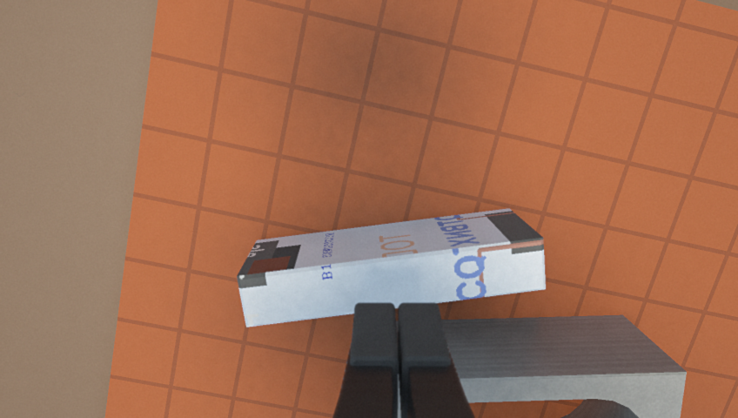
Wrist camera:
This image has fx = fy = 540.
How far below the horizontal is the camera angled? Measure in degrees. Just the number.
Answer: 76
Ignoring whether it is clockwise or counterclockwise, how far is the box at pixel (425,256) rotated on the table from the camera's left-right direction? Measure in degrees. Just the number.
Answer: 7
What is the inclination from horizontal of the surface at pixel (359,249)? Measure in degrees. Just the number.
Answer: 90
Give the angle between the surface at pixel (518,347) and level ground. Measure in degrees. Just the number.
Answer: 90
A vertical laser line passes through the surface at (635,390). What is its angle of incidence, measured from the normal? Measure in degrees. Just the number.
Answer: 0
